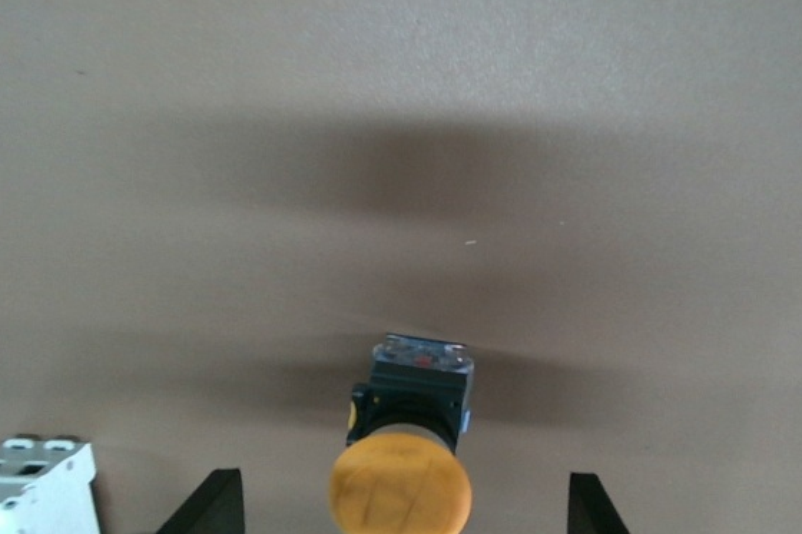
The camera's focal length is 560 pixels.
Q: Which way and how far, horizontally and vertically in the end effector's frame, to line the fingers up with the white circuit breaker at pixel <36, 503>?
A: 0.141 m to the left and 0.025 m down.
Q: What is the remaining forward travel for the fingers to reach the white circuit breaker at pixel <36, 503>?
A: 0.038 m.
